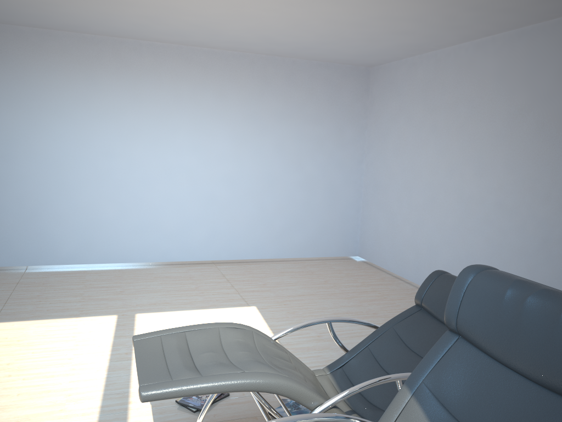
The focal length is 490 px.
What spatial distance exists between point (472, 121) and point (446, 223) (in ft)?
3.93

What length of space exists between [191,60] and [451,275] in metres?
4.72

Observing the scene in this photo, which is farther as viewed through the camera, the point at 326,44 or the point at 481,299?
the point at 326,44

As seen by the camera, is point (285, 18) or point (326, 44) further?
point (326, 44)

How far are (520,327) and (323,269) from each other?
5.25 m

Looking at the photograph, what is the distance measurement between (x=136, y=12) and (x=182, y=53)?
1.56 meters

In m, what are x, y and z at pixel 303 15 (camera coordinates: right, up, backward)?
(0.22, 1.86, -4.64)

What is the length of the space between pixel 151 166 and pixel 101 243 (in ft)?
3.93

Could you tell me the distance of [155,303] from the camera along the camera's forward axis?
200 inches

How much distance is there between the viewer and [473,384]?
5.80 feet

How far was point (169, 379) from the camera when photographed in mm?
2049

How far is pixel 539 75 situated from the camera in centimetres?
448

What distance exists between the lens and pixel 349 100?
727cm

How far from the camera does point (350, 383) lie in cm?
279

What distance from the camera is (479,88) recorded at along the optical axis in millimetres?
5188

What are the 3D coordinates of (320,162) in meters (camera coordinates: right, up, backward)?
(0.59, 0.72, -7.26)

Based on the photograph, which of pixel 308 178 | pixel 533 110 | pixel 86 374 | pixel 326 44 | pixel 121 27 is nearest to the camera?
pixel 86 374

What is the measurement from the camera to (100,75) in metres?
6.09

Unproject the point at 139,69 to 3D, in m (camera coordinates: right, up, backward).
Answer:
(-1.81, 1.81, -6.24)

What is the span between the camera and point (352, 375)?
2827 mm

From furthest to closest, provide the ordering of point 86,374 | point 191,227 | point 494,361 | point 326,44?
point 191,227, point 326,44, point 86,374, point 494,361

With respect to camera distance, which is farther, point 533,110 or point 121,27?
point 121,27

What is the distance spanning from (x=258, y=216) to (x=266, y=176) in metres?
0.58
